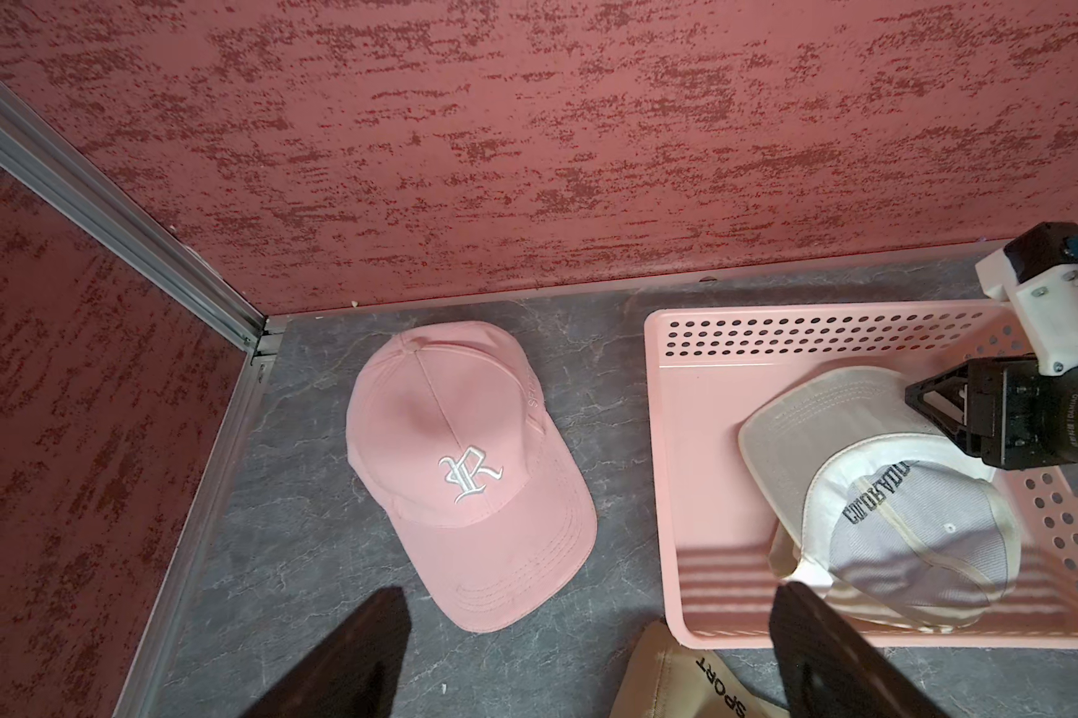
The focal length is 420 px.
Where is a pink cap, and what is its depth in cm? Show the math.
Pixel: (460, 457)
Endpoints: (393, 336), (551, 595)
Span in the image = √((551 − 393)² + (595 − 336)²) = 303 px
True span ≈ 24.2 cm
Depth = focal length × true span / span in the image = 420 × 24.2 / 303 = 33.5 cm
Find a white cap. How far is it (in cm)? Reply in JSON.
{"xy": [893, 511], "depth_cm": 36.7}
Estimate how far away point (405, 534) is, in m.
0.372
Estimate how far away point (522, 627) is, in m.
0.348
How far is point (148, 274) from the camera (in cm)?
43.5
